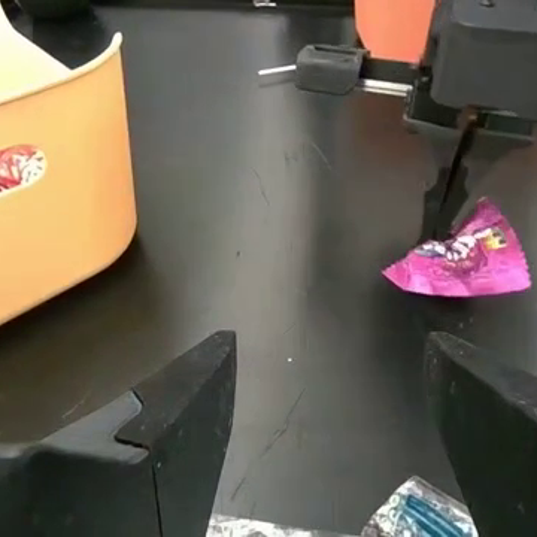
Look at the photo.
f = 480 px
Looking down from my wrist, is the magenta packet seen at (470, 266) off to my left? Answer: Nope.
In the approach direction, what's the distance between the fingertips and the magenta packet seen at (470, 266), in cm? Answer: ~15.3cm.
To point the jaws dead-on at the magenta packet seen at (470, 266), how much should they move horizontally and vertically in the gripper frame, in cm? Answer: Right 8.9cm, then down 3.1cm.
